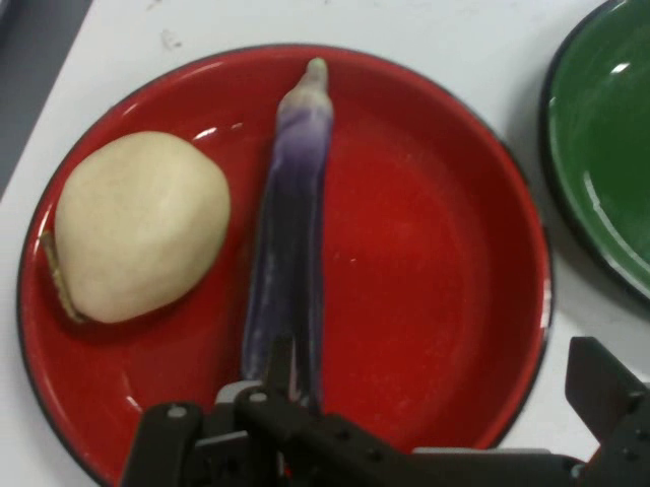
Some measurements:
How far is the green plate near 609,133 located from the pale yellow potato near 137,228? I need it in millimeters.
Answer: roughly 248 mm
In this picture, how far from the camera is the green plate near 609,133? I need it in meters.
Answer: roughly 0.332 m
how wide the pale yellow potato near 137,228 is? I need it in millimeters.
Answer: roughly 85 mm
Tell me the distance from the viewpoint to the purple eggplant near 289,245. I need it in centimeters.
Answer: roughly 27.7 cm
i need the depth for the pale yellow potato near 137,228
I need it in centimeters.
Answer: roughly 25.7 cm
